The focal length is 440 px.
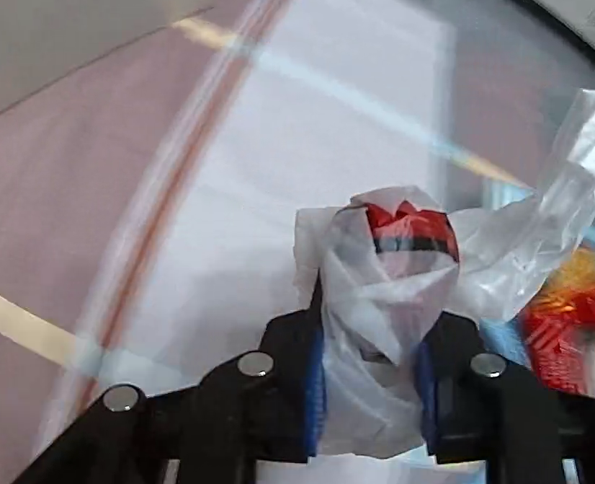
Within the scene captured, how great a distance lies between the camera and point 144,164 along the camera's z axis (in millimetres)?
214

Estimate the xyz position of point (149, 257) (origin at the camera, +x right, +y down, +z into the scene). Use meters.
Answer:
(-0.069, 0.009, 0.199)

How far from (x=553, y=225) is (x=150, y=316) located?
16.3 centimetres

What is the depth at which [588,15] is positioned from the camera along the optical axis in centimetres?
136.7

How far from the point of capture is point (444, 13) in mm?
1215

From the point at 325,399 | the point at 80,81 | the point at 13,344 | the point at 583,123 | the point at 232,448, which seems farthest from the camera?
the point at 80,81

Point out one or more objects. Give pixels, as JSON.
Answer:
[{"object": "white plastic bag", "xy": [387, 284]}]

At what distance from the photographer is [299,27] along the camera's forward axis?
294 mm

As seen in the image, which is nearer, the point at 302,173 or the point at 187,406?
the point at 187,406

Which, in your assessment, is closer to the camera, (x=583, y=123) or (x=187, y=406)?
(x=187, y=406)

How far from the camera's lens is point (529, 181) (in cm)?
32.6

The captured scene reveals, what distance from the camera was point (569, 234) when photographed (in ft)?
0.353

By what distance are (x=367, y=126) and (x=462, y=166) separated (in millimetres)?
80

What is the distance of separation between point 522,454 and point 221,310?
0.163 metres

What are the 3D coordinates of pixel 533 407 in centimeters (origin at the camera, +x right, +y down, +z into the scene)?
(3.7, 2.9, 6.3)

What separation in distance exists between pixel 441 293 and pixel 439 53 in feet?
1.062

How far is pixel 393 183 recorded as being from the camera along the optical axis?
0.270 meters

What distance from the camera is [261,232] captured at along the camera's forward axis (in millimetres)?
225
